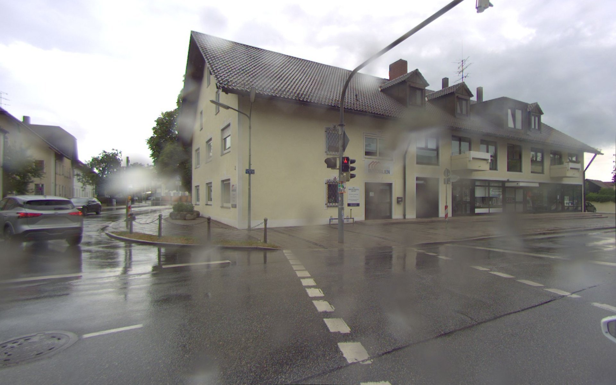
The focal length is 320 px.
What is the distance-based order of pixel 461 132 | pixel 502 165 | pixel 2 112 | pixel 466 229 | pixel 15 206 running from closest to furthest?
pixel 15 206 → pixel 466 229 → pixel 461 132 → pixel 502 165 → pixel 2 112

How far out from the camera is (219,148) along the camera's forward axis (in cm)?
1756

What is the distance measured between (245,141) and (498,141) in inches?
812

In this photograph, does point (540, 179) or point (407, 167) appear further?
point (540, 179)

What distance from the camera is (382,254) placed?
19912 mm

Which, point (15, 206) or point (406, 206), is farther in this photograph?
point (406, 206)

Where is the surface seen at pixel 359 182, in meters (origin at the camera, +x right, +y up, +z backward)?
(2.83, 0.71, -18.27)

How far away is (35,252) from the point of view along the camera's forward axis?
8.95 m

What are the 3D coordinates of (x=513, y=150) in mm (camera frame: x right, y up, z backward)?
(17512, 3642, -27281)

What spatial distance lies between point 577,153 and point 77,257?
4090cm

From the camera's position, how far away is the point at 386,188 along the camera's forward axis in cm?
1977

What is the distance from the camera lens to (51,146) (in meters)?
46.7

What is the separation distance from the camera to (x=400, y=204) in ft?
65.0

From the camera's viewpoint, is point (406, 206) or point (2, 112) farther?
point (2, 112)

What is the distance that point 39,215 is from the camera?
9131mm

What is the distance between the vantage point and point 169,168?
28.8 meters

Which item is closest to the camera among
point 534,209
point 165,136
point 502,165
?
point 502,165

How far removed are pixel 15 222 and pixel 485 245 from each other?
46.8ft

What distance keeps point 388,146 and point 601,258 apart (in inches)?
492

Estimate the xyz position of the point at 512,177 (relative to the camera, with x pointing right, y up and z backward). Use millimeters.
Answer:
(16644, 1339, -26039)

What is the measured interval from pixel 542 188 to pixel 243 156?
2801 centimetres

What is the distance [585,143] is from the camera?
32044mm

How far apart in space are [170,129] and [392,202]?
2484 centimetres
